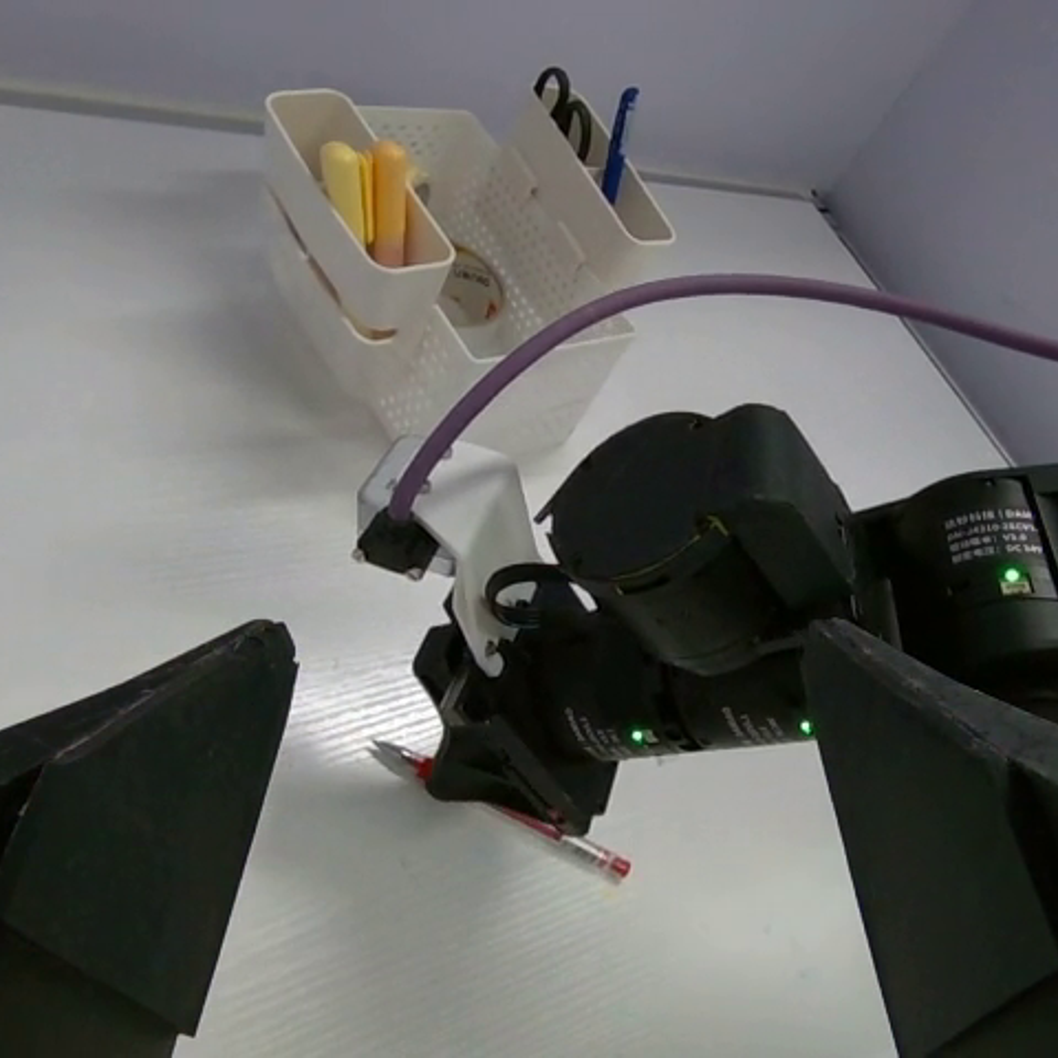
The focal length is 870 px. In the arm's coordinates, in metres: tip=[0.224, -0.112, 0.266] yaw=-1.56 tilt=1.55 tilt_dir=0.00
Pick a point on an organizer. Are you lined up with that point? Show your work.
Organizer: at (516, 203)
Where the gripper would land if lowered straight down: (296, 953)
Gap right in the image ≈ 0.040 m
Gap up in the image ≈ 0.416 m
Image right, in the arm's axes = (cos(yaw), sin(yaw)) = (cos(-1.56), sin(-1.56)) = (0.011, -1.000)
Image up, in the arm's axes = (-sin(yaw), cos(yaw)) = (1.000, 0.011)
Move = gap right · image right + gap up · image up = 0.040 · (0.011, -1.000) + 0.416 · (1.000, 0.011) = (0.416, -0.035) m
Target = tip + move = (0.224, -0.112) + (0.416, -0.035) = (0.640, -0.147) m
Distance to move = √(0.416² + (-0.035)²) = 0.417 m
Lined up (within 0.02 m)? 0.417 ≥ 0.02, so no
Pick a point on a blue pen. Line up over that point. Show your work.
Blue pen: at (629, 93)
Where the gripper would land if lowered straight down: (296, 953)
Gap right in the image ≈ 0.078 m
Gap up in the image ≈ 0.431 m
Image right, in the arm's axes = (cos(yaw), sin(yaw)) = (cos(-1.56), sin(-1.56)) = (0.011, -1.000)
Image up, in the arm's axes = (-sin(yaw), cos(yaw)) = (1.000, 0.011)
Move = gap right · image right + gap up · image up = 0.078 · (0.011, -1.000) + 0.431 · (1.000, 0.011) = (0.432, -0.073) m
Target = tip + move = (0.224, -0.112) + (0.432, -0.073) = (0.656, -0.185) m
Distance to move = √(0.432² + (-0.073)²) = 0.438 m
Lined up before moving (within 0.02 m)? 0.438 ≥ 0.02, so no
